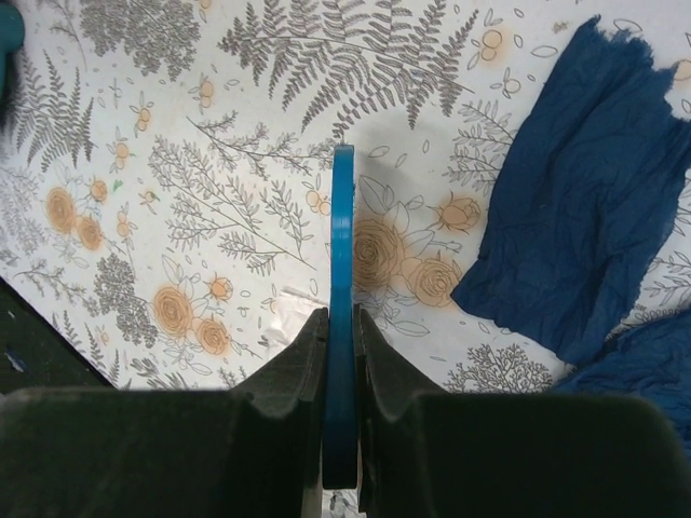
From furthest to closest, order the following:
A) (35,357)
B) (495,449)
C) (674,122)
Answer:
(35,357)
(674,122)
(495,449)

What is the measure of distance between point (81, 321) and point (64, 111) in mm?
179

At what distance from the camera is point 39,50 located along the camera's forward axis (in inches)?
13.45

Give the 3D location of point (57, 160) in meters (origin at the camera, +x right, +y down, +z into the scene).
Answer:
(-0.244, -0.088, 0.355)

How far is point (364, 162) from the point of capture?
23.7 cm

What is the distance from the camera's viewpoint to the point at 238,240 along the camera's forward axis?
0.285m

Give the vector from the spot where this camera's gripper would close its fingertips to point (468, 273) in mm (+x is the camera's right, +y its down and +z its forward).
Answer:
(65, -14, 71)

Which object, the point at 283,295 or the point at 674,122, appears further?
the point at 283,295

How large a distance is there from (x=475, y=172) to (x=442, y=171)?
0.67 inches

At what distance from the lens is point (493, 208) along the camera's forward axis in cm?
20.7

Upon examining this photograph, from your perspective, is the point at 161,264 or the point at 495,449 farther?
the point at 161,264

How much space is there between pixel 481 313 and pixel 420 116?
10.6 cm

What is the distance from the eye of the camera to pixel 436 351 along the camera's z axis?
0.778 ft

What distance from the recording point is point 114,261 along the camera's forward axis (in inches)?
13.56

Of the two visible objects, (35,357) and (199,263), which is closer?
(199,263)

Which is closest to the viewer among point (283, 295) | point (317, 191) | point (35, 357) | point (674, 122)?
point (674, 122)

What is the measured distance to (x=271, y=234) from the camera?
0.273m

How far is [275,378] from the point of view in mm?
87

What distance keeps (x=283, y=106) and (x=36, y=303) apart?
0.331 m

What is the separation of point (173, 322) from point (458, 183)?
0.773ft

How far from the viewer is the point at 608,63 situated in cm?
17.6

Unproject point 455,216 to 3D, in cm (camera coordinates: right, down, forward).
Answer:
(5.7, -2.5, 22.0)

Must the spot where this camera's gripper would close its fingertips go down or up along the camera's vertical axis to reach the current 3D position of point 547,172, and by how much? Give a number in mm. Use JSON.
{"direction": "up", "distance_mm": 61}

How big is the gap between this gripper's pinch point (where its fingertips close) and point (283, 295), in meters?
0.133

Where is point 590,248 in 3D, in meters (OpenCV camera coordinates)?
(0.109, -0.007, 0.189)

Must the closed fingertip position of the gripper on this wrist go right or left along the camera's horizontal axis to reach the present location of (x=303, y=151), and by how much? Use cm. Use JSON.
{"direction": "left", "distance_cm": 2.4}

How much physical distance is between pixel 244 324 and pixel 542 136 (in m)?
0.215
